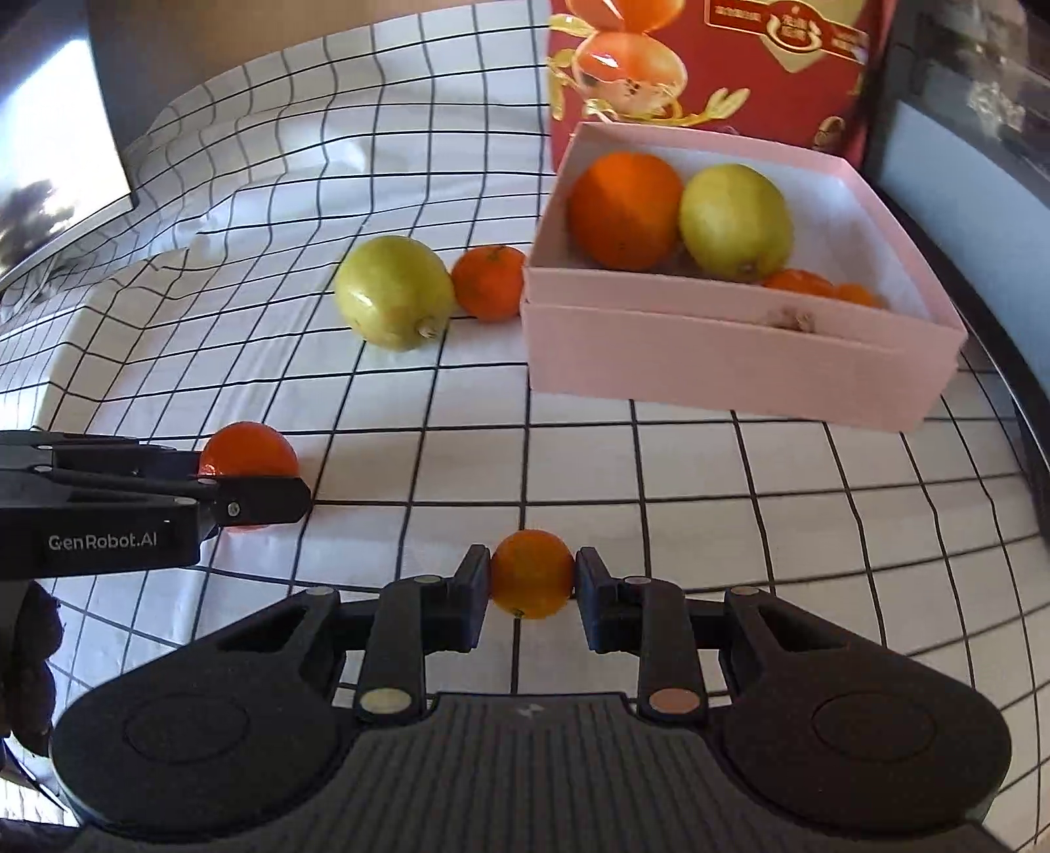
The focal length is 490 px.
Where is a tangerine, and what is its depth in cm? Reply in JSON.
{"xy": [489, 281], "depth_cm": 24.3}
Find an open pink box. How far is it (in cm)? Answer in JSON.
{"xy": [722, 367], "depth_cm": 19.6}
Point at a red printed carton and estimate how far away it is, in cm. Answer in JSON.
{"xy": [714, 59], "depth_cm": 23.7}
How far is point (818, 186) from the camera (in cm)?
27.5
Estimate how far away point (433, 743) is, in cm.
4.8
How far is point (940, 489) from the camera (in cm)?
17.7
